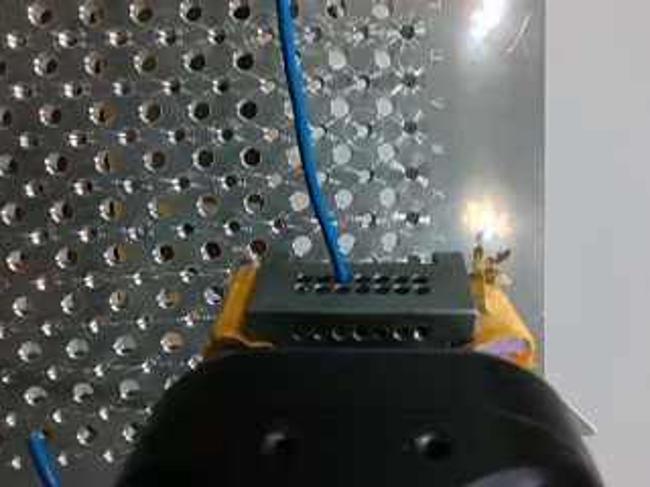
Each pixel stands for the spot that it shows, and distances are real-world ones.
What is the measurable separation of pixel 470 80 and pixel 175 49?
130mm

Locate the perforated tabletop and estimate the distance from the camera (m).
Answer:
[84,203], 0.271 m

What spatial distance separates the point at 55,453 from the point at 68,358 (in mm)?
44

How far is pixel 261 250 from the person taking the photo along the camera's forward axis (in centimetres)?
27.6

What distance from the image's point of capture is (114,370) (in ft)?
0.912

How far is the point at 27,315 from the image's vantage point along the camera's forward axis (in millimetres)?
274

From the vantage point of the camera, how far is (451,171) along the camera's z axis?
281 mm

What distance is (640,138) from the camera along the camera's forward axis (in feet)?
0.969

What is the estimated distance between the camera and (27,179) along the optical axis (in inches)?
10.58

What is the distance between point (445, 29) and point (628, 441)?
0.766 ft

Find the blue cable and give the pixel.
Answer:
(305, 153)

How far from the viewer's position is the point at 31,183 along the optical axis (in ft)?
0.884

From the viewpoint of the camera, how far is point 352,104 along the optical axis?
272 mm

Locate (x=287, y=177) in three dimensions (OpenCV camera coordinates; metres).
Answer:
(-0.016, -0.029, 0.272)

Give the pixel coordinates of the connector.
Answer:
(356, 297)

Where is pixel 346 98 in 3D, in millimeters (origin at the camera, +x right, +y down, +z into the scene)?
(10, -64, 272)

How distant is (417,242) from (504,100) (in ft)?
0.255
